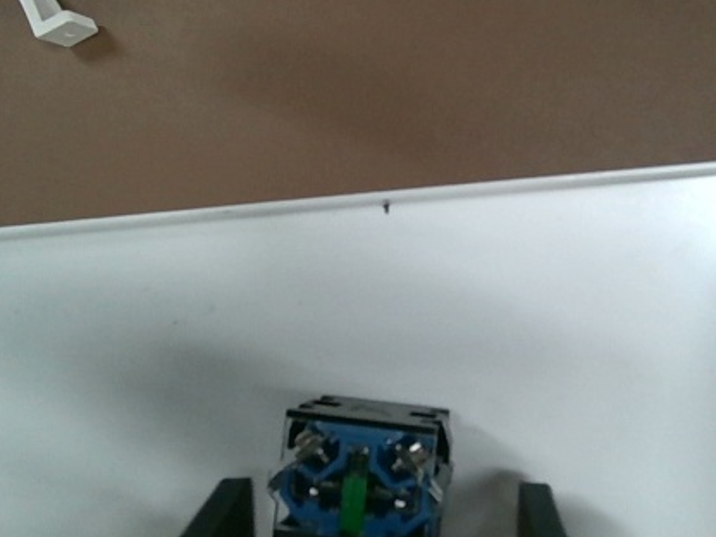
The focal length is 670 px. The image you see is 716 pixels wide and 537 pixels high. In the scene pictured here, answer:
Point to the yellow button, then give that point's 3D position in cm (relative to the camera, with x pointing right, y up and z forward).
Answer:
(358, 517), at (0.0, -5.2, 14.0)

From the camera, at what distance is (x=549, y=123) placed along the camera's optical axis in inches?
14.21

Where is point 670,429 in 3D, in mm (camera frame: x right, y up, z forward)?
(78, -40, 159)

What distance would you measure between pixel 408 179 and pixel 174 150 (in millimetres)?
143

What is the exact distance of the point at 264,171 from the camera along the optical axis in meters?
0.40

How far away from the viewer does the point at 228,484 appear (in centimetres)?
15.3

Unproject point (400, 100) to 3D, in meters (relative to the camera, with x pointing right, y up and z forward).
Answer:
(0.025, 0.096, 0.381)

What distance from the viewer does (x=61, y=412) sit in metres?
0.20

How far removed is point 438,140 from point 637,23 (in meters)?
0.13

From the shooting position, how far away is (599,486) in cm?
16.2

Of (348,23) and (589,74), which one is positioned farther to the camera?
(348,23)

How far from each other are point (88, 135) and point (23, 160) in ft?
0.15

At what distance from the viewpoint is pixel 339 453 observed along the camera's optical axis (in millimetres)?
146

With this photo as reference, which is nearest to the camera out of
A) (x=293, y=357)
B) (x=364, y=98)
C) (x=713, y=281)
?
(x=713, y=281)

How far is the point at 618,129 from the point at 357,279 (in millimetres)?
245

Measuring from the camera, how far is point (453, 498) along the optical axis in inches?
6.59

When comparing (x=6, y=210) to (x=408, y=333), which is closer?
(x=408, y=333)

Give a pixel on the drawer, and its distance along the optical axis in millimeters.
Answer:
(601, 302), 158 millimeters

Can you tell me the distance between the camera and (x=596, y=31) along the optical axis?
13.95 inches
